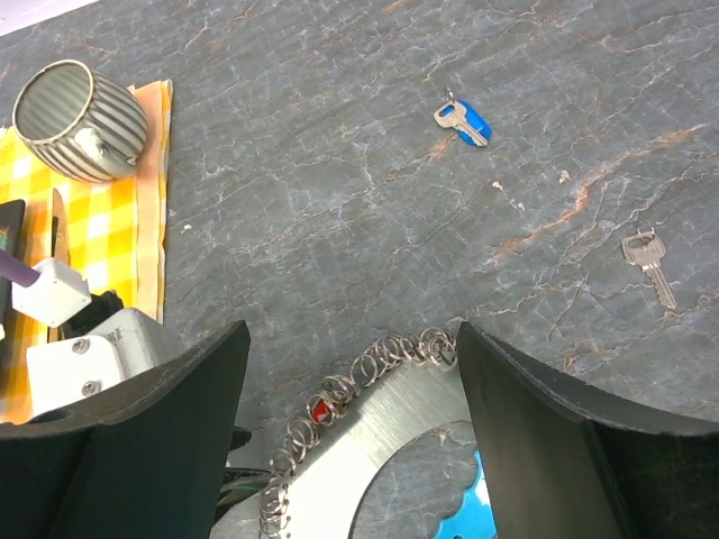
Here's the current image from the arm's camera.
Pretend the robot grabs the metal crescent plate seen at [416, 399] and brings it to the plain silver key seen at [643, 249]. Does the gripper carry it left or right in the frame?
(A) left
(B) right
B
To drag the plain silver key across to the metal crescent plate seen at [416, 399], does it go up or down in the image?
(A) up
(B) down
B
